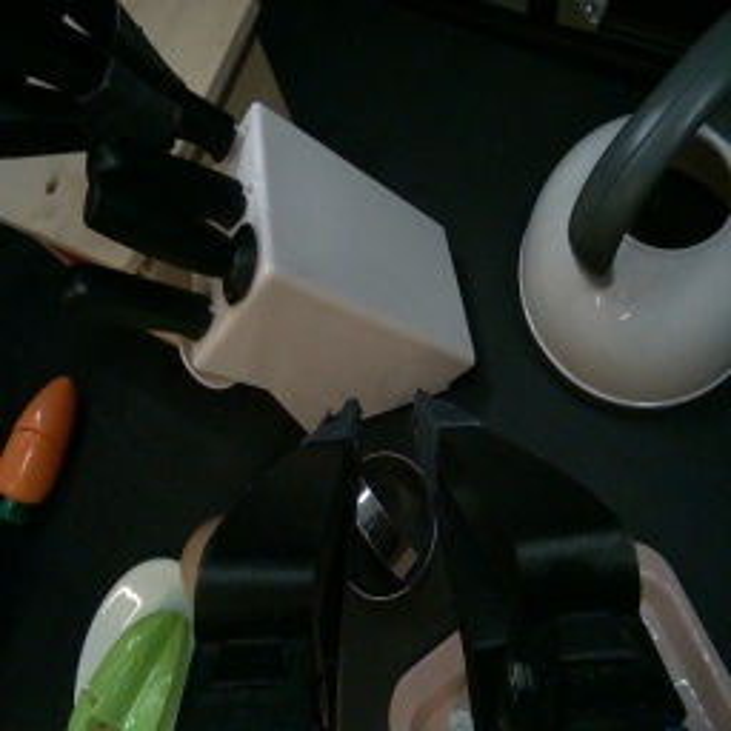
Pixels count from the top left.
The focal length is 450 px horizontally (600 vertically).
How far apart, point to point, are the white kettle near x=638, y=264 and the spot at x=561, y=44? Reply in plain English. ~18.4 cm
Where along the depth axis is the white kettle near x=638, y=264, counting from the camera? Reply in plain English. It's 21.0 cm away.
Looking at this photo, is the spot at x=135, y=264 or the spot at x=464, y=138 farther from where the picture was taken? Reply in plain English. My answer is the spot at x=464, y=138.
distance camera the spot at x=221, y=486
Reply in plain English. 30.3 cm or so.
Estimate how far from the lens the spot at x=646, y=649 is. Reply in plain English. I'd say 6.8 cm.
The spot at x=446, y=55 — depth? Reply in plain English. It's about 36.4 cm away.
